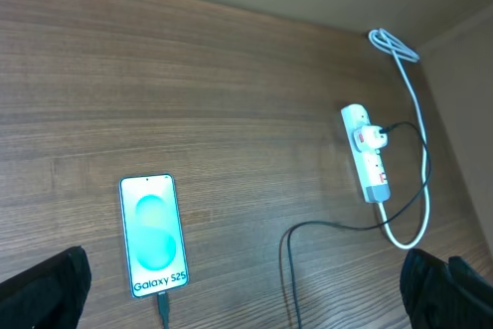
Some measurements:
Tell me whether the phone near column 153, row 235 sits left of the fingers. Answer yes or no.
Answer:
yes
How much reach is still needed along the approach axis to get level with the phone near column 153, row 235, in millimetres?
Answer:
The approach-axis offset between the TCP and the phone near column 153, row 235 is 245 millimetres.
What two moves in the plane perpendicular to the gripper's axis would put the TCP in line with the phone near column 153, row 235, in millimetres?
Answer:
The in-plane displacement from the gripper axis to the phone near column 153, row 235 amounts to 121 millimetres to the left and 201 millimetres down.
